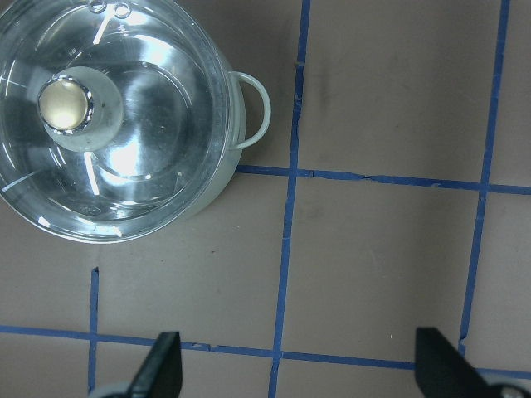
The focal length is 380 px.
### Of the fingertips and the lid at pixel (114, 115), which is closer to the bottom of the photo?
The fingertips.

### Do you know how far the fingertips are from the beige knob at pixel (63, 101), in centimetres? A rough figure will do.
About 25 centimetres.

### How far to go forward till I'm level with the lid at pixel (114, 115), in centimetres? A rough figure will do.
About 17 centimetres.

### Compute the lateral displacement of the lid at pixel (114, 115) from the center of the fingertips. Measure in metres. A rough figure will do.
Left by 0.14 metres.

